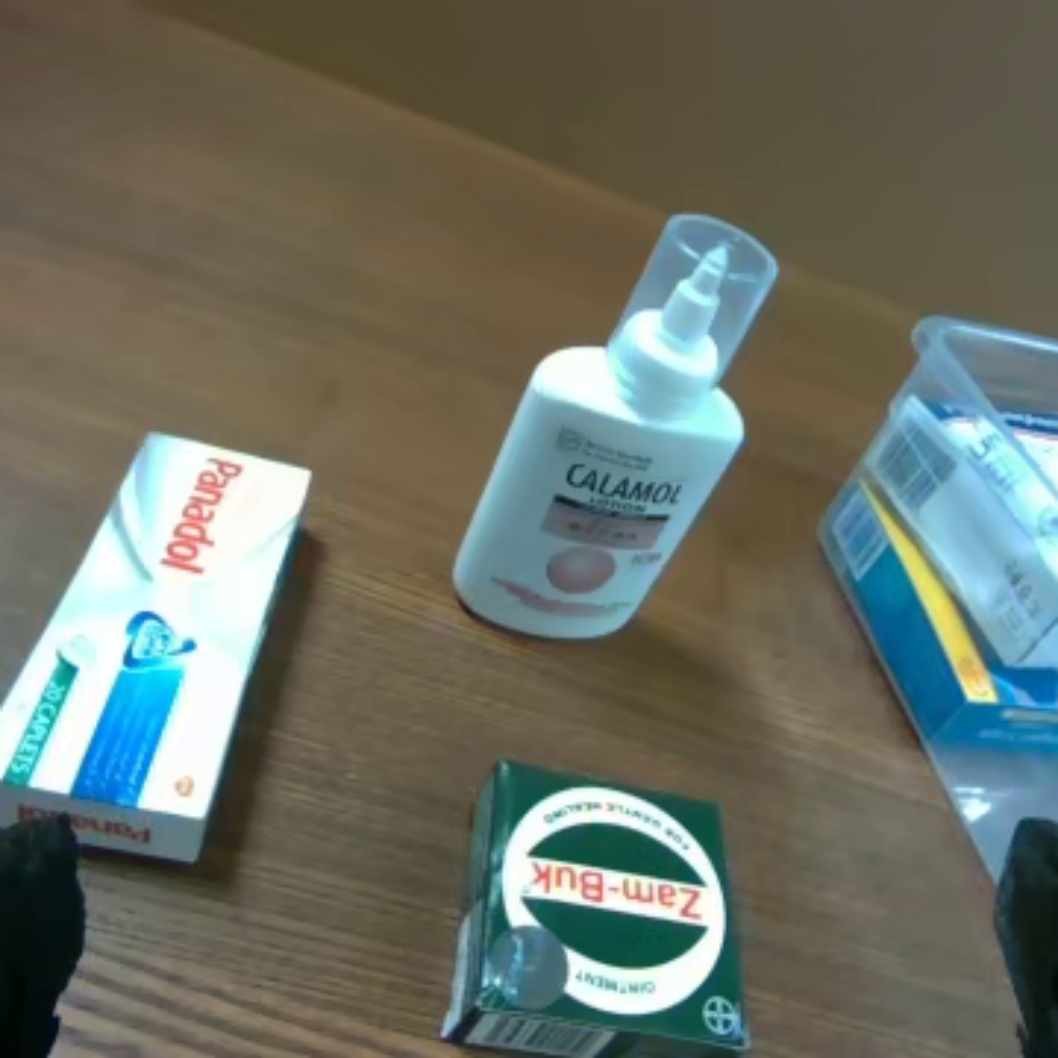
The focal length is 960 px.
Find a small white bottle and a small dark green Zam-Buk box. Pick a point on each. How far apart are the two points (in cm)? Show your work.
Small white bottle: at (624, 436), depth ≈ 25.1 cm
Small dark green Zam-Buk box: at (598, 950), depth ≈ 21.7 cm
Gap in the image plane ≈ 12.1 cm
Depth gap = 25.1 - 21.7 = 3.4 cm
Total distance = √(gap in the image plane² + depth gap²) = √(12.1² + 3.4²) = 12.6 cm
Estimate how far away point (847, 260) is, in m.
0.592
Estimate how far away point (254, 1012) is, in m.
0.209
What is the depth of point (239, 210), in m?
0.434
